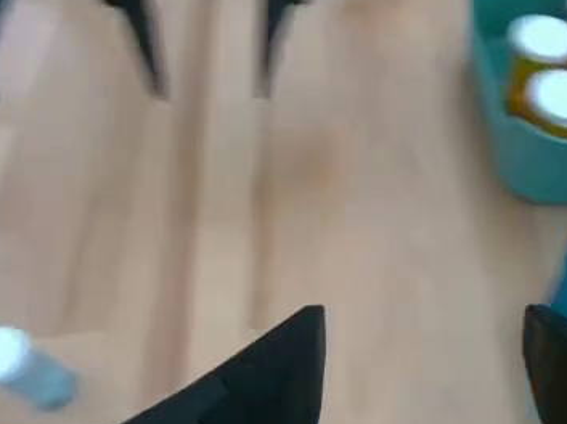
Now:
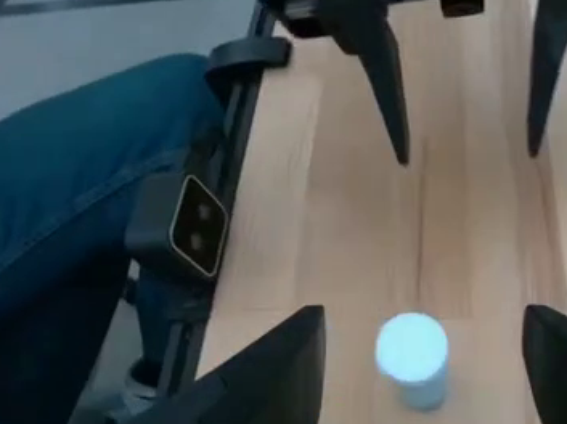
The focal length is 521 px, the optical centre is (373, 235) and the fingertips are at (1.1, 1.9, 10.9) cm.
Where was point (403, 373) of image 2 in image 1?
out of view
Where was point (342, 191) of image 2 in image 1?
[19, 227]
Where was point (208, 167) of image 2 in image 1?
out of view
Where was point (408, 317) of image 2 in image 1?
out of view
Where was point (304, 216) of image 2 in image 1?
out of view
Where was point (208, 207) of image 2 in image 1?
out of view
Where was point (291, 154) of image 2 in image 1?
out of view
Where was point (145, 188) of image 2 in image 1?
out of view
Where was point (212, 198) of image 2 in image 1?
out of view
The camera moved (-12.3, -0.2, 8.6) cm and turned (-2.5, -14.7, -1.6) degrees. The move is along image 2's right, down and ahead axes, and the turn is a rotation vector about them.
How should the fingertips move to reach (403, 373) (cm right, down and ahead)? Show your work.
In image 1: out of view, so can't triangulate
Estimated depth ≈ 18.4 cm
Right of the camera = (x - centre x) * depth / focal length = (403 - 373) * 18.4 / 521 = 1.1 cm
Down from the camera = (y - centre y) * depth / focal length = (373 - 235) * 18.4 / 521 = 4.9 cm
Offset = (right, down, depth) - fingertips = (1.1, 4.9, 18.4) - (1.1, 1.9, 10.9) = (0.0, 3.0, 7.5) cm
If I closed now, would that point be between the fingertips? no
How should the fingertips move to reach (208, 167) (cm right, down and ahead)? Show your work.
In image 1: out of view, so can't triangulate
Estimated depth ≈ 30.1 cm
Right of the camera = (x - centre x) * depth / focal length = (208 - 373) * 30.1 / 521 = -9.5 cm
Down from the camera = (y - centre y) * depth / focal length = (167 - 235) * 30.1 / 521 = -3.9 cm
Offset = (right, down, depth) - fingertips = (-9.5, -3.9, 30.1) - (1.1, 1.9, 10.9) = (-10.6, -5.8, 19.2) cm
If I closed now, would that point be between the fingertips? no
